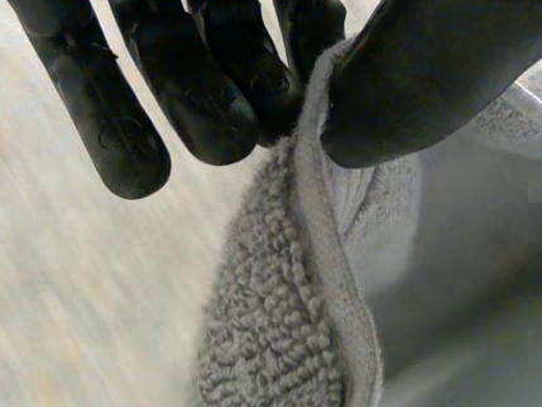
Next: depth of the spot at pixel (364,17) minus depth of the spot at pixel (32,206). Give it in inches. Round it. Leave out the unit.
7

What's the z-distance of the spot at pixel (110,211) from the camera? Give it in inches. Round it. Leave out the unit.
20

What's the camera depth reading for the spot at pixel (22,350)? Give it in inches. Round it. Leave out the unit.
18

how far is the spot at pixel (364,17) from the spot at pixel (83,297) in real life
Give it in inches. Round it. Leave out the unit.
19

